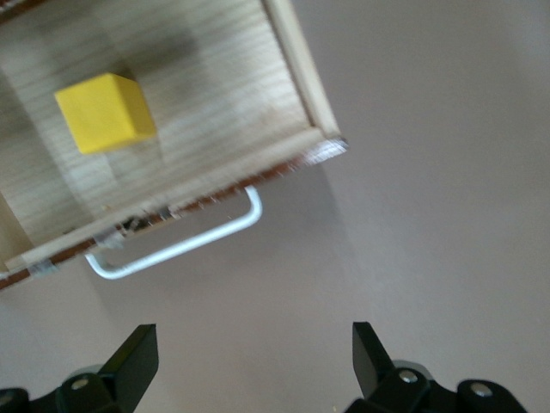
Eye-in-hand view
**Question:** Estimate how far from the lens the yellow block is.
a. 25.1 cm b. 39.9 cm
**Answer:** a. 25.1 cm

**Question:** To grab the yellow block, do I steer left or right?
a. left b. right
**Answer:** a. left

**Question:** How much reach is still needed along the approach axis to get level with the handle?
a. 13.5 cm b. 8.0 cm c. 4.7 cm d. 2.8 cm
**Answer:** a. 13.5 cm

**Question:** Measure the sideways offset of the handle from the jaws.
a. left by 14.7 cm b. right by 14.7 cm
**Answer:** a. left by 14.7 cm

